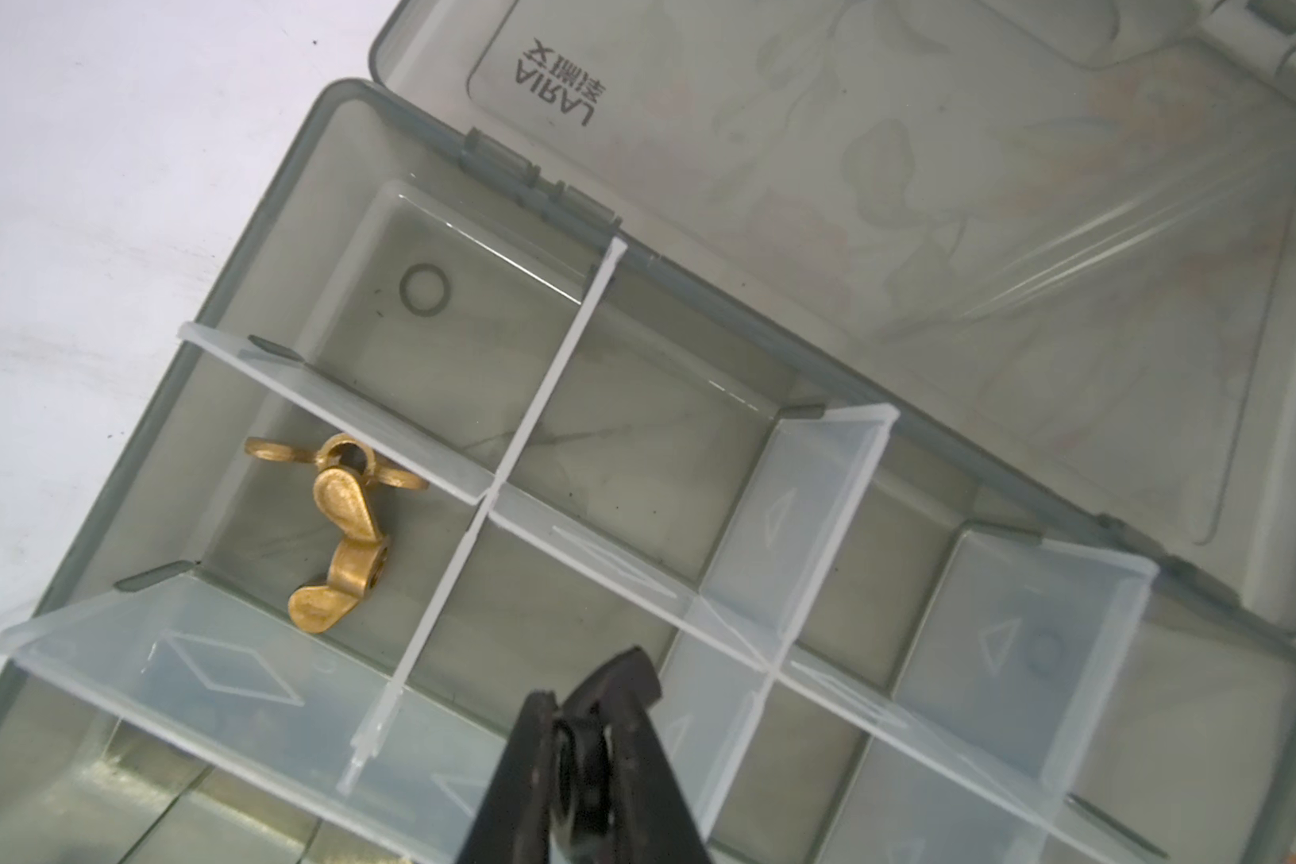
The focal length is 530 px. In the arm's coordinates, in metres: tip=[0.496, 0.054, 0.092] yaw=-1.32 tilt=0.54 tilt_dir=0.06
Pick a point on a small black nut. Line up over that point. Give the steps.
Small black nut: at (580, 779)
Going straight down, the gripper lands at: (584, 730)
Error right in the picture ≈ -0.003 m
Error up in the picture ≈ 0.001 m
Picture right, in the arm's axes = (cos(yaw), sin(yaw)) = (cos(-1.32), sin(-1.32)) = (0.248, -0.969)
Picture up, in the arm's axes = (-sin(yaw), cos(yaw)) = (0.969, 0.248)
Move = error right × picture right + error up × picture up = -0.003 × (0.248, -0.969) + 0.001 × (0.969, 0.248) = (0.000, 0.003) m
Target = tip + move = (0.496, 0.054) + (0.000, 0.003) = (0.496, 0.057) m
Length of the move = √(0.000² + 0.003²) = 0.003 m
Already lined up (within 0.02 m)? 0.003 < 0.02, so yes
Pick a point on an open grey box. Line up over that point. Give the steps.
Open grey box: at (230, 295)
Going straight down, the gripper lands at: (584, 730)
Error right in the picture ≈ -0.079 m
Error up in the picture ≈ 0.079 m
Picture right, in the arm's axes = (cos(yaw), sin(yaw)) = (cos(-1.32), sin(-1.32)) = (0.248, -0.969)
Picture up, in the arm's axes = (-sin(yaw), cos(yaw)) = (0.969, 0.248)
Move = error right × picture right + error up × picture up = -0.079 × (0.248, -0.969) + 0.079 × (0.969, 0.248) = (0.057, 0.096) m
Target = tip + move = (0.496, 0.054) + (0.057, 0.096) = (0.553, 0.150) m
Length of the move = √(0.057² + 0.096²) = 0.112 m
Already lined up (within 0.02 m)? 0.112 ≥ 0.02, so no
